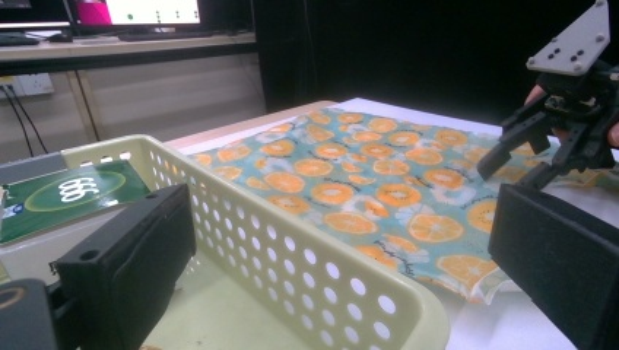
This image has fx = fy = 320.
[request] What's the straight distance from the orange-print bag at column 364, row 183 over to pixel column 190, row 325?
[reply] 0.237 meters
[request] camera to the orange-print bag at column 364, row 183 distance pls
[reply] Estimated at 0.373 meters.
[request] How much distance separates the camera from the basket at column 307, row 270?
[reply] 0.167 meters.
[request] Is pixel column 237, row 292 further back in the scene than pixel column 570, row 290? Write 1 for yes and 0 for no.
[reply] 1
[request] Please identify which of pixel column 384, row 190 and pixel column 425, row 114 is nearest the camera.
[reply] That would be pixel column 384, row 190.
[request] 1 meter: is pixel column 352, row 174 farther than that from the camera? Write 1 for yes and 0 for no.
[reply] 0
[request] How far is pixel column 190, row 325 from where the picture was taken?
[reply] Roughly 0.203 meters from the viewpoint.
